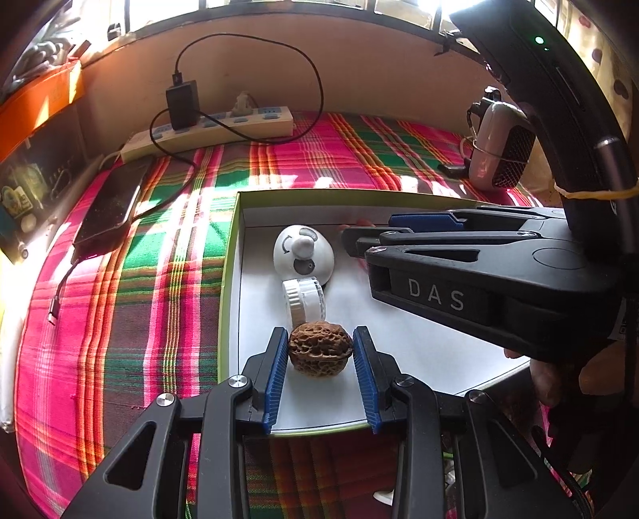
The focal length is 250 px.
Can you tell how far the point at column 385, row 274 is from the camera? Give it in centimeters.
8.2 centimetres
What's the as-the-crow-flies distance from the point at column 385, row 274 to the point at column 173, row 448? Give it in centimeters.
8.9 centimetres
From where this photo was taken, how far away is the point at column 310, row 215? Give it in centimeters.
18.0 centimetres
